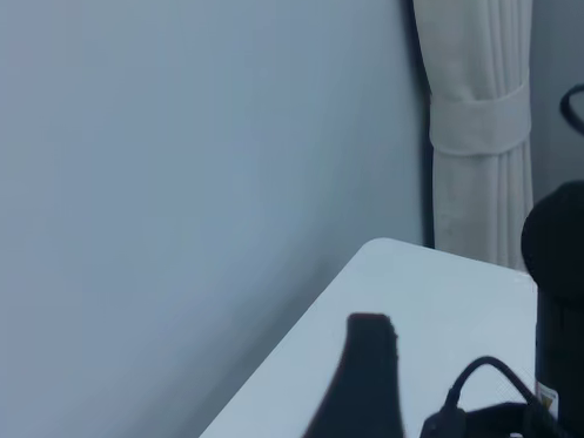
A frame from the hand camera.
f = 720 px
The camera sees the white curtain at (478,94) at a depth of 969 millimetres.
Ranking the surface at (243,166) and the surface at (496,187) by depth, the farther comes out as the surface at (496,187).
The distance of the surface at (49,255) from the white curtain at (478,94) is about 613 millimetres.
The distance from the surface at (496,187) to the surface at (558,27) is 252 millimetres.
The camera is separated from the surface at (49,255) by 609 millimetres.
Between the surface at (421,140) and the surface at (463,283), the nearer to the camera turns out to be the surface at (463,283).
The range from the camera to the surface at (233,12) is 699 millimetres.
